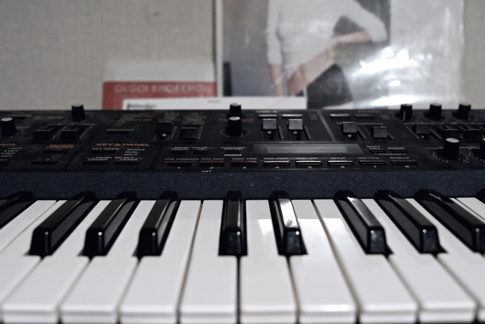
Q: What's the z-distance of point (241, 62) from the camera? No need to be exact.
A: 60 cm.
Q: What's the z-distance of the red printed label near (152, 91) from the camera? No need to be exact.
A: 60 cm.
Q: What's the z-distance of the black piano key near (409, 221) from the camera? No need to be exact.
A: 27 cm.
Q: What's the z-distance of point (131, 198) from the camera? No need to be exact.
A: 30 cm.
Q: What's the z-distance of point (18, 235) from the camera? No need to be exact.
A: 27 cm.
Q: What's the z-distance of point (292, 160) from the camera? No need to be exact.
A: 31 cm.
